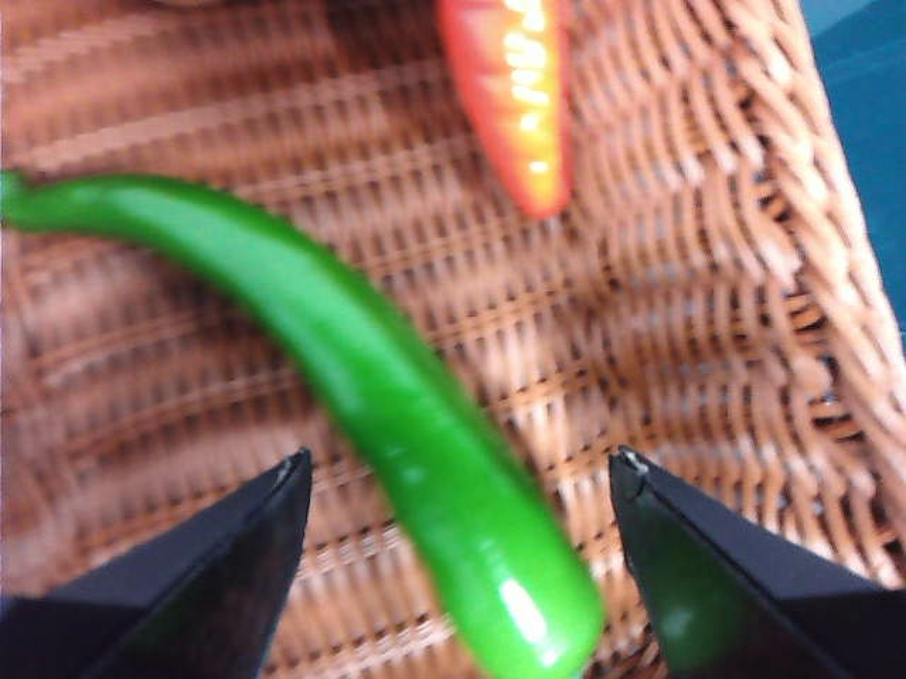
How much approach distance remains between the fingertips and the wicker basket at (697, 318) (inches)? Tell me briefly.
Answer: 0.7 inches.
Shift needed to aim at the glossy green elongated pepper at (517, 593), excluding any forward motion (inches)? Answer in a sentence.
Answer: Shift it 0.4 inches right and 0.7 inches down.
Estimate the left/right move needed to align the gripper with the wicker basket. I need it in inches. Tell me briefly.
Answer: Probably 2.0 inches right.
From the camera, how far is the glossy green elongated pepper (inches)? Tell me briefly.
Answer: Estimated at 5.0 inches.
wrist cam: the wicker basket above or below the jaws' center line, how far
I need it in inches. Answer in a sentence.
Answer: Moving 1.1 inches up aligns it.
